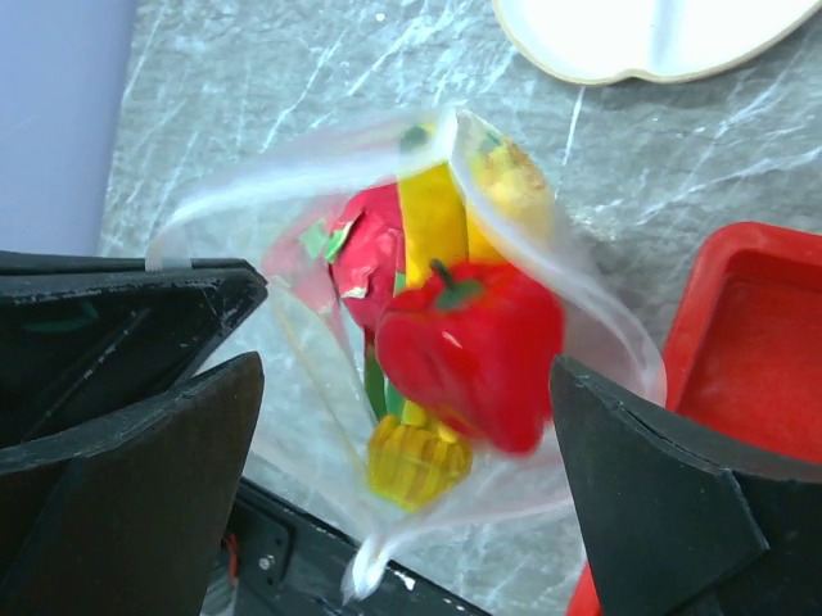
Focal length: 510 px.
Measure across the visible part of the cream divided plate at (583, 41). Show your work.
Actual span ≈ 14.8 cm
Opposite edges: (513, 42), (777, 42)
Span in the image = 777 - 513 = 264 px
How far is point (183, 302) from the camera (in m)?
0.152
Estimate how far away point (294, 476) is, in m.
0.454
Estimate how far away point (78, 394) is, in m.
0.142
